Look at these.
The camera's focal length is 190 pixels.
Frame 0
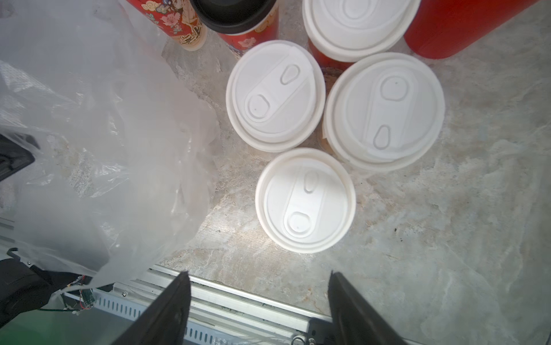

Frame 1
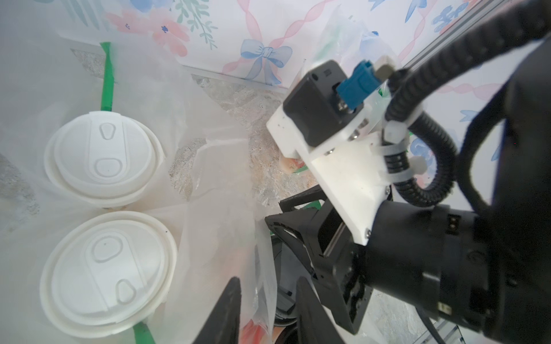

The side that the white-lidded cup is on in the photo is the left.
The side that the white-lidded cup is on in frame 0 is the right.
